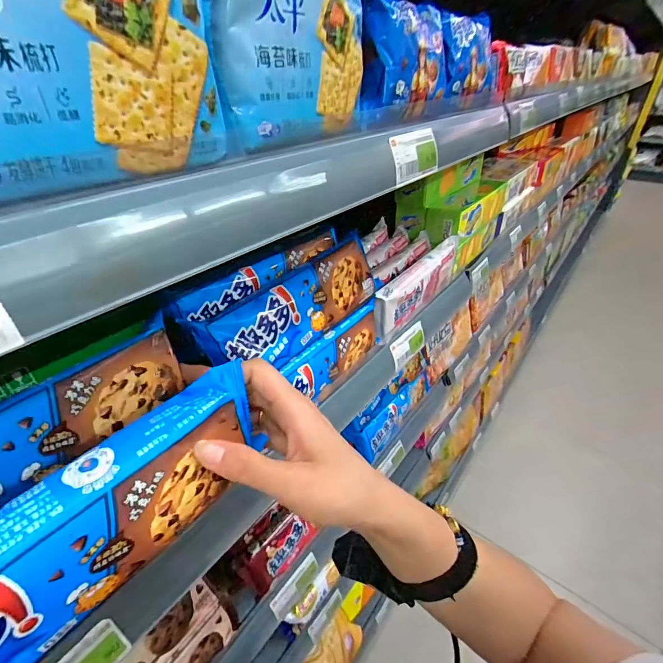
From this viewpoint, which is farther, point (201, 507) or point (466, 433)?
point (466, 433)

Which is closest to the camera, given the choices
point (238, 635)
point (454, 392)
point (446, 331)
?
point (238, 635)

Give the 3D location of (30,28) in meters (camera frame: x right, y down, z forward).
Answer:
(-0.105, -0.106, 0.131)

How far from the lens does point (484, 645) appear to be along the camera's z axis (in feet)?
0.98

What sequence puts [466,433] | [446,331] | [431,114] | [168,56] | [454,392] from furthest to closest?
[466,433] → [454,392] → [446,331] → [431,114] → [168,56]

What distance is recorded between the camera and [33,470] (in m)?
0.21

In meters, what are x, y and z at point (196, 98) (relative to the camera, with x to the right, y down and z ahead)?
(-0.066, -0.114, 0.183)

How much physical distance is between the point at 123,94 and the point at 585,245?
7.835ft

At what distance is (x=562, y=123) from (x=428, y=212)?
2.762ft

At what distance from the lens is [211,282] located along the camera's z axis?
338 mm

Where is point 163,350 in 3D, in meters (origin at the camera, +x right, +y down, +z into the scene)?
(-0.120, 0.013, 0.268)

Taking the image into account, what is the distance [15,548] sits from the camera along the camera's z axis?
152mm

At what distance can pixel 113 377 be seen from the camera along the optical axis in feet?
0.80

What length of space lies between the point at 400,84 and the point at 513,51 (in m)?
0.33

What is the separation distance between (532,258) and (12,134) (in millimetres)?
1256

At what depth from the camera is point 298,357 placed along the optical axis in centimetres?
35.4

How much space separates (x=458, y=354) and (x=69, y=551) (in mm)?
734

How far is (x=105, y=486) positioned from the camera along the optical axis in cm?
17.5

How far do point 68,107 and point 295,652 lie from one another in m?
0.77

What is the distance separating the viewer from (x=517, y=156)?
0.89m

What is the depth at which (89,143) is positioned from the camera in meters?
0.16

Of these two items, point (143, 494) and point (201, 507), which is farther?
point (201, 507)
